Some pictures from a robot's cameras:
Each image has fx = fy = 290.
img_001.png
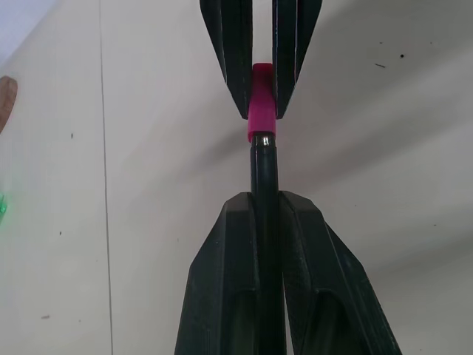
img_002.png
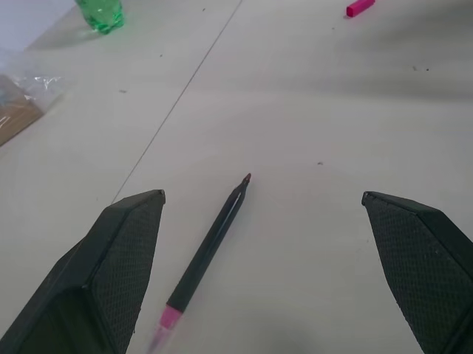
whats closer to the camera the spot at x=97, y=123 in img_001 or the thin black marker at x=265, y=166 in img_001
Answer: Closer: the thin black marker at x=265, y=166 in img_001
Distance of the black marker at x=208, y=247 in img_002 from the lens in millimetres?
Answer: 180 mm or so.
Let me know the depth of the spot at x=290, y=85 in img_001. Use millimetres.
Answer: Close to 101 mm.
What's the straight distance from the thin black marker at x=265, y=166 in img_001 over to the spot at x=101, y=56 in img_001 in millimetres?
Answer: About 325 mm apart.
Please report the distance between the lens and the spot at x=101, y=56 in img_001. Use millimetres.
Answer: Its depth is about 337 mm.
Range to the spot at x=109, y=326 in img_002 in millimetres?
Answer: Maybe 61 mm.
